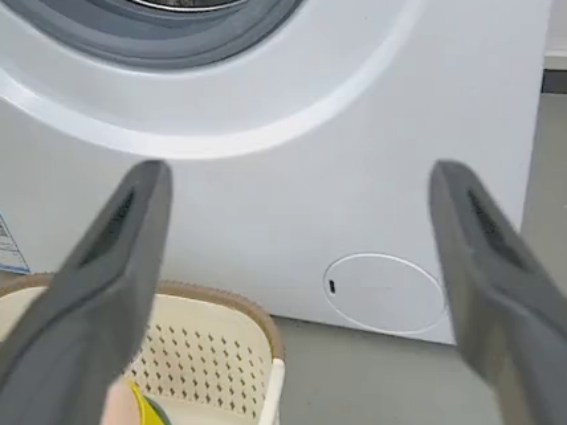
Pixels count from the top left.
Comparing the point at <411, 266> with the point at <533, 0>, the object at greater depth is the point at <411, 266>.
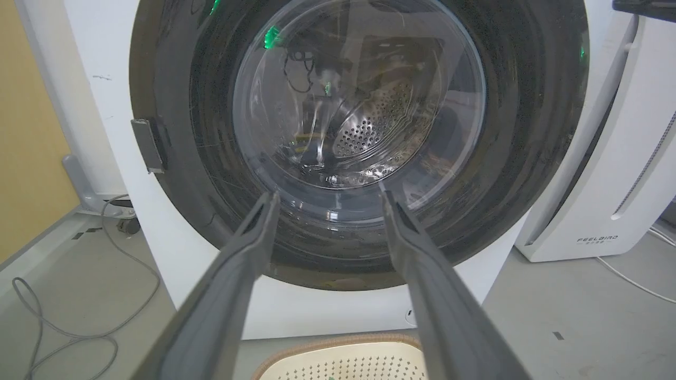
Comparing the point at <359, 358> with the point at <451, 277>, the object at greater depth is the point at <359, 358>.
